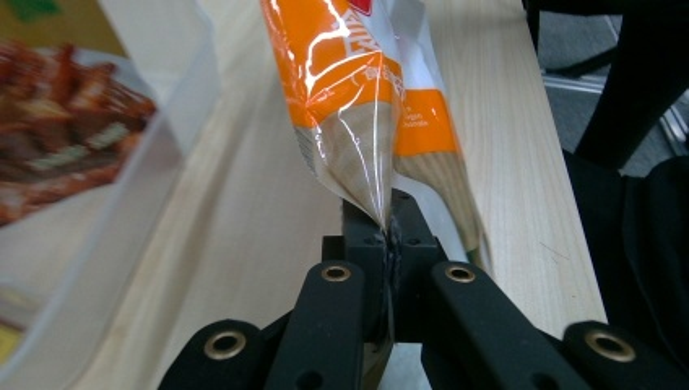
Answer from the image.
1. Along the viewing direction, how far away is pixel [545, 104]?
(A) 267 millimetres (B) 152 millimetres
(A)
2. How far is pixel [574, 138] from me, looking through this camera?
(A) 8157 millimetres (B) 4204 millimetres (C) 2167 millimetres (D) 1117 millimetres
(D)
3. Estimate the distance that separates pixel [545, 104] and pixel [574, 138].
(A) 1781 millimetres (B) 1034 millimetres
(B)
4. Distance of pixel [624, 210] from camera < 600 millimetres?
(A) No (B) Yes
(B)
5. Which of these is closer to the viewer: pixel [260, 299] or pixel [192, 78]?
(A) pixel [260, 299] (B) pixel [192, 78]
(A)
